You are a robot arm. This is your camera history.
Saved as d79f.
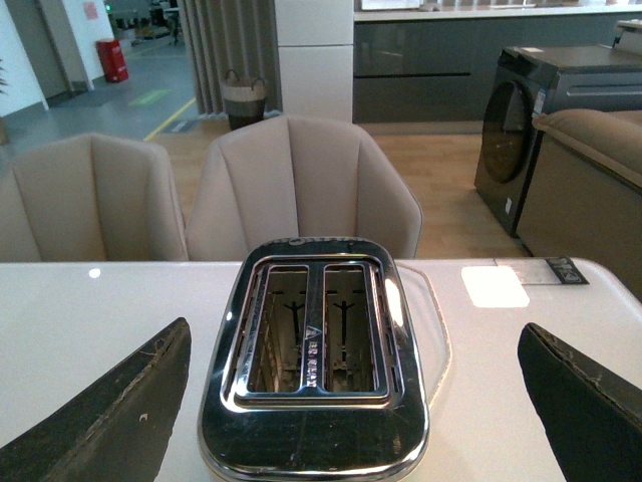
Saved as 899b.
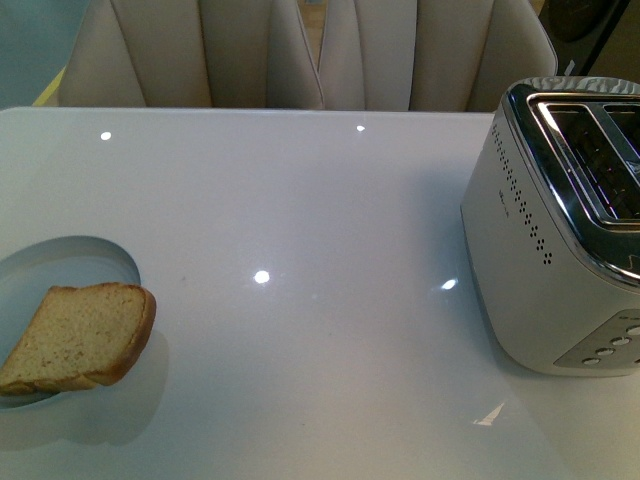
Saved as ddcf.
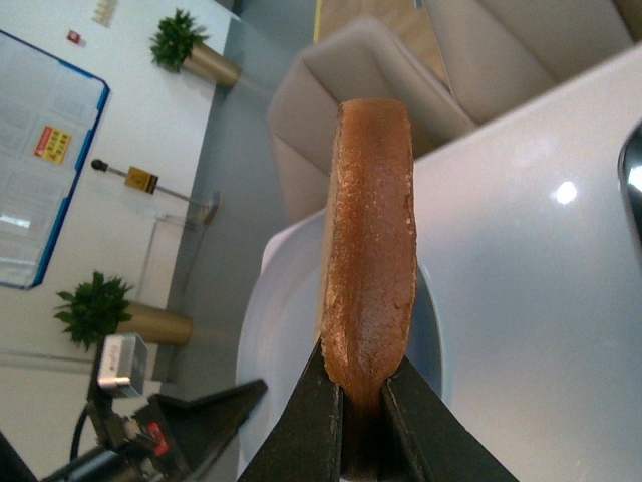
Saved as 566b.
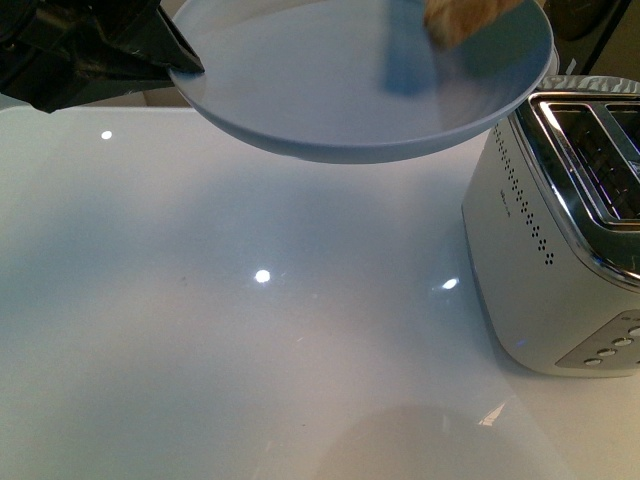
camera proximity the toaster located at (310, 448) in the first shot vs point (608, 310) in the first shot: The toaster located at (310, 448) in the first shot
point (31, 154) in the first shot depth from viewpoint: 82 cm
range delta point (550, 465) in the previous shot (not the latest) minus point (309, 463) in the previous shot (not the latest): 33 cm
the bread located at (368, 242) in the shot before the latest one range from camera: 9 cm
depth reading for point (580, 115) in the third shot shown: 48 cm
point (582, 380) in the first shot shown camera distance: 8 cm
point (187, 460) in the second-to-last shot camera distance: 25 cm
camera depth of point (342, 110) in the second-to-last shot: 11 cm
